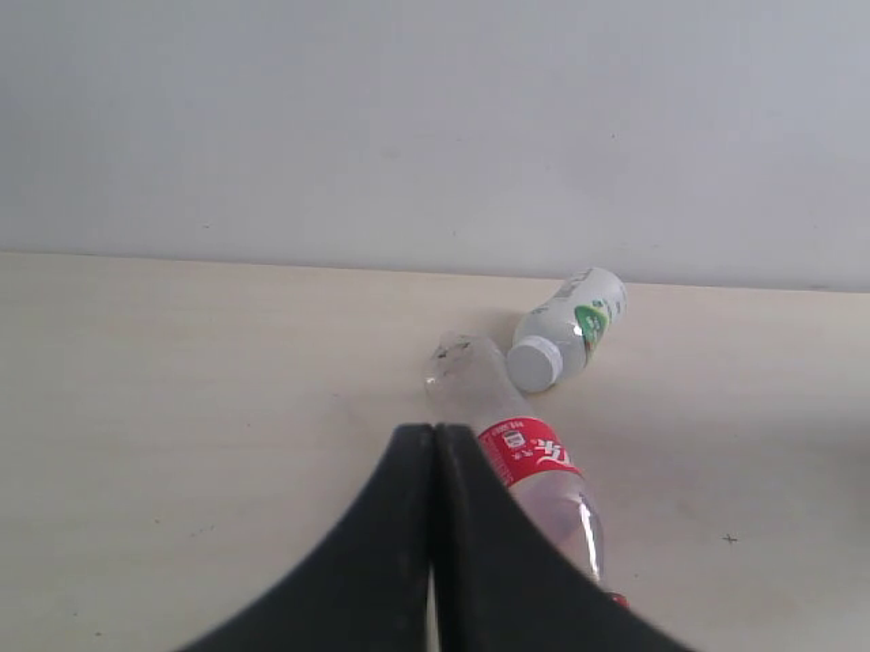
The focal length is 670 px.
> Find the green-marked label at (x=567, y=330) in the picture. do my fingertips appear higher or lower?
lower
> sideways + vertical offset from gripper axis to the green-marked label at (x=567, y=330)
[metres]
0.106 m to the right, then 0.141 m down
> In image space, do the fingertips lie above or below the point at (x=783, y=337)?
below
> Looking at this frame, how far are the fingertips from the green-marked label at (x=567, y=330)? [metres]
0.426 m
